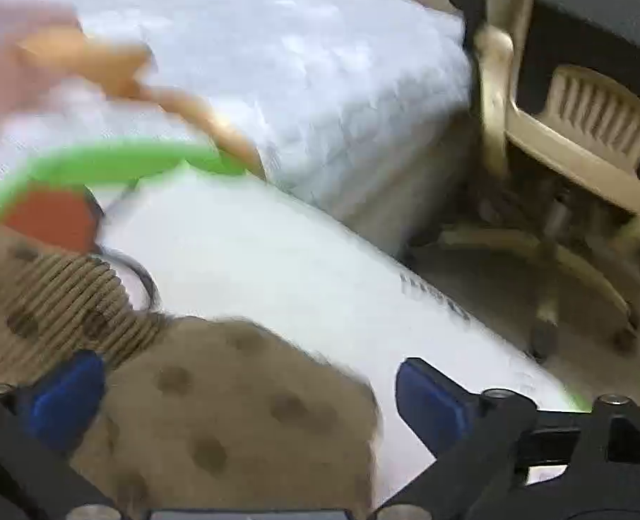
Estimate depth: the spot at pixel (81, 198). 26.1 centimetres from the camera.
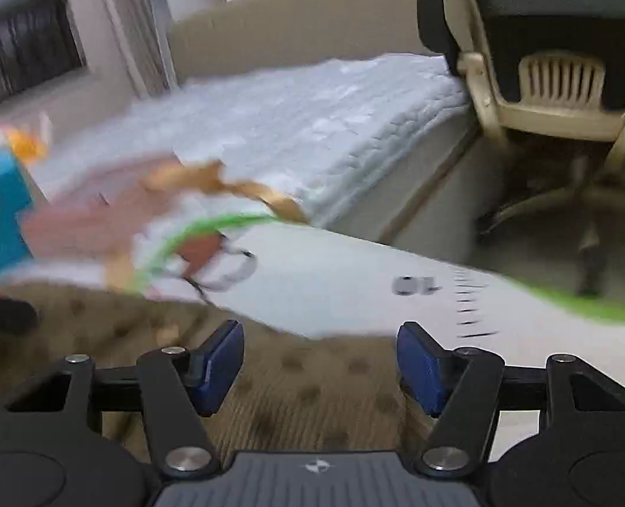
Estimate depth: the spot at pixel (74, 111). 227.0 centimetres from the camera.
